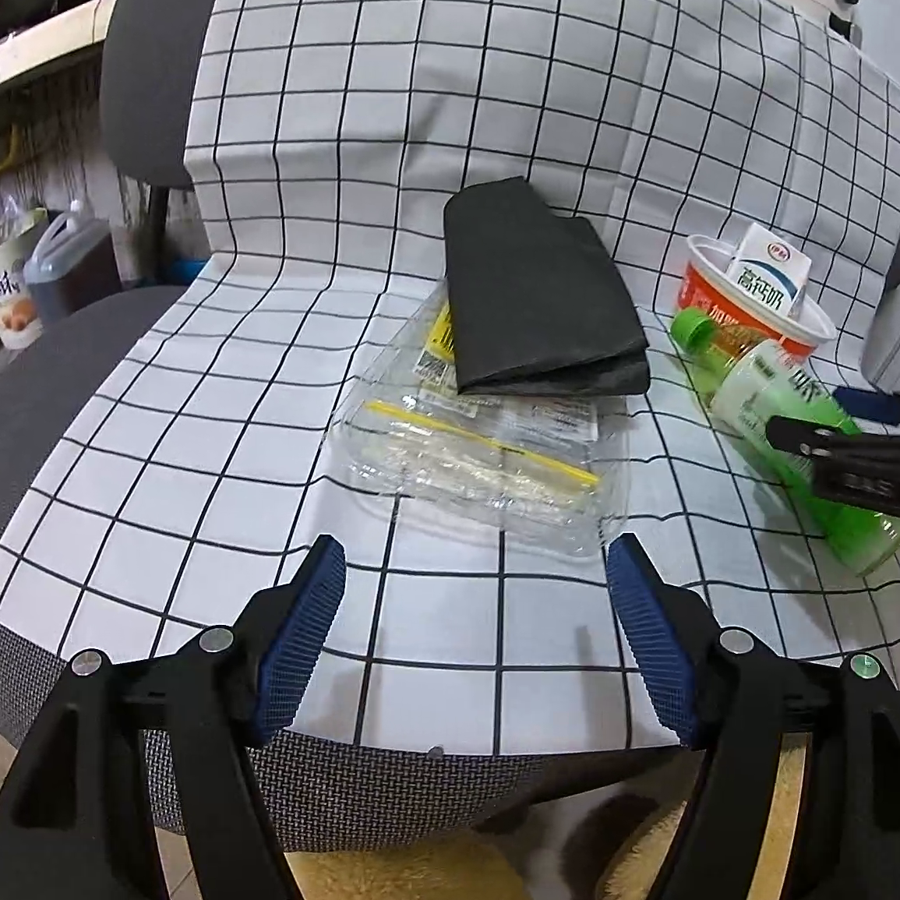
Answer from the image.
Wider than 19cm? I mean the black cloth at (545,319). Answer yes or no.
No
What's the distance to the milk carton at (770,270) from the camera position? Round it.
13in
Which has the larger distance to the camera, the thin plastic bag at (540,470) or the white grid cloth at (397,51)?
The white grid cloth
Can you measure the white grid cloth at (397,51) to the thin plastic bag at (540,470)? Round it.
12in
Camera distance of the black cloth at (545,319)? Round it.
10in
